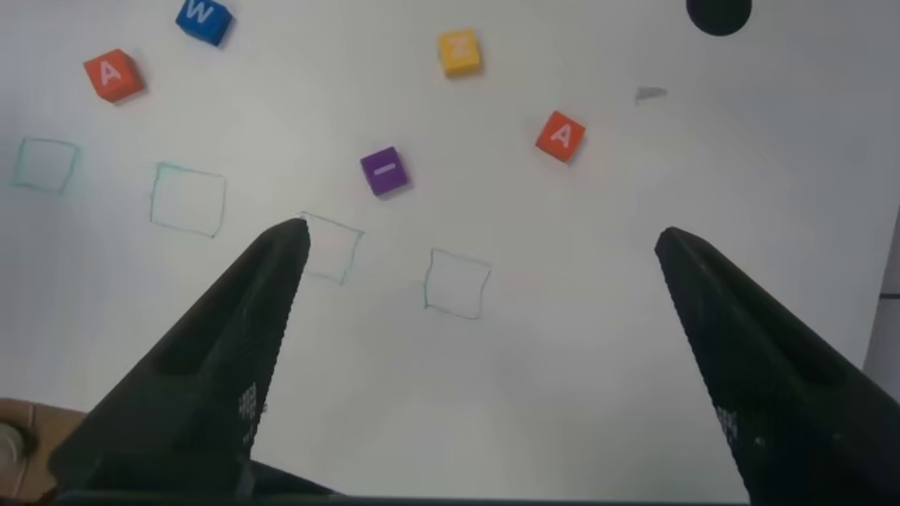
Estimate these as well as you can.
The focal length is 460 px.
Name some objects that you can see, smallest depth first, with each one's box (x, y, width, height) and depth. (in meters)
1. red letter cube: [84, 49, 59, 54], 0.354 m
2. purple letter cube: [361, 148, 48, 47], 0.363 m
3. yellow letter cube: [439, 30, 42, 46], 0.368 m
4. red letter cube: [536, 111, 49, 52], 0.371 m

